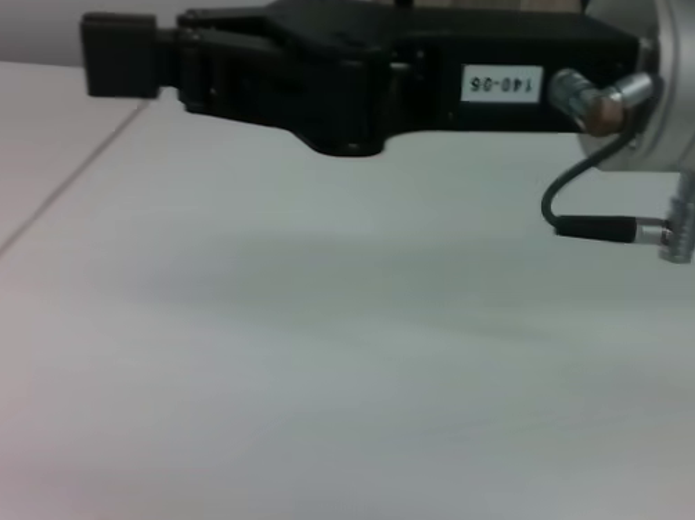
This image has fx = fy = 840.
What depth would a depth sensor at the camera report for pixel (x=296, y=363)? Answer in metres. Round it. Format: JSON Answer: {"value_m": 0.41}
Say which is nearer to the lens: pixel (x=490, y=60) or pixel (x=62, y=3). Format: JSON Answer: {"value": "pixel (x=490, y=60)"}
Estimate depth: pixel (x=8, y=51). Answer in metres. Round it. Format: JSON Answer: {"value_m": 0.74}
Find which of pixel (x=666, y=79) and pixel (x=474, y=314) lies farther from the camera. Format: JSON Answer: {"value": "pixel (x=474, y=314)"}
What distance separates pixel (x=40, y=412) from the camera? Answer in metres. Round it. Format: JSON Answer: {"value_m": 0.39}
How far is pixel (x=40, y=412) away from pixel (x=666, y=79)? Answer in metres. Round it. Format: JSON Answer: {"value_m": 0.31}
